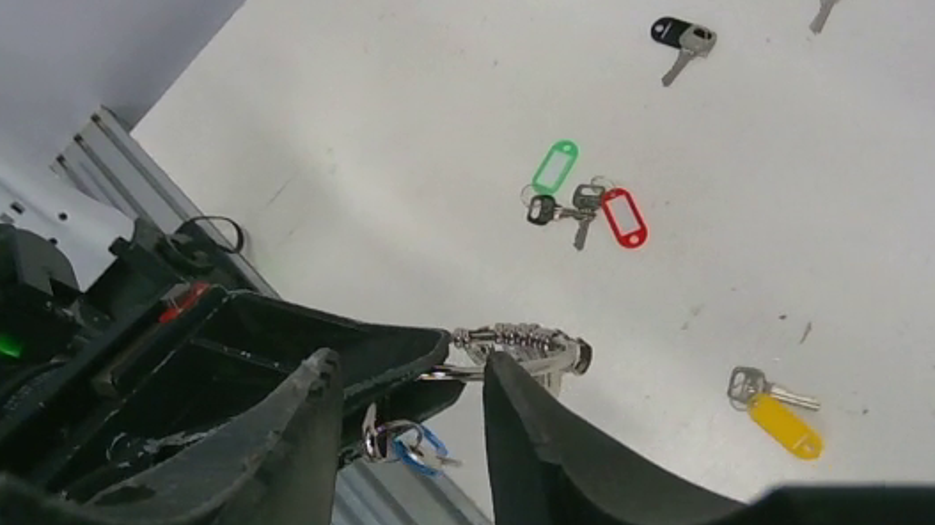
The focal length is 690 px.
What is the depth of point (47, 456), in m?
0.18
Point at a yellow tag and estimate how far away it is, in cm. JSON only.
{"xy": [769, 414], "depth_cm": 42.8}
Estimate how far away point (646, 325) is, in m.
0.48
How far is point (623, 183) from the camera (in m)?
0.52
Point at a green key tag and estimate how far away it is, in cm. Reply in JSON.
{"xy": [549, 178], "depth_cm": 53.7}
